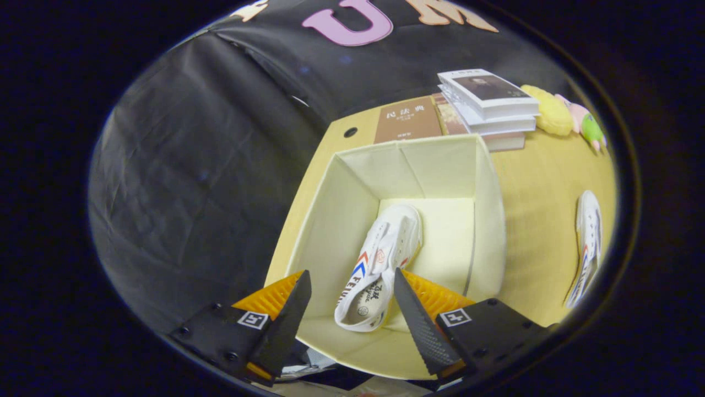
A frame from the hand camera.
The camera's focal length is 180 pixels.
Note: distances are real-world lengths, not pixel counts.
Euclidean distance the point at (347,70) to the point at (345,139) - 376 mm
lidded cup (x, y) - Lidded cup not found
the storage box near (330,220) camera depth - 249 mm
the point at (306,159) distance from lens - 804 mm
the brown book near (406,121) range from camera - 423 mm
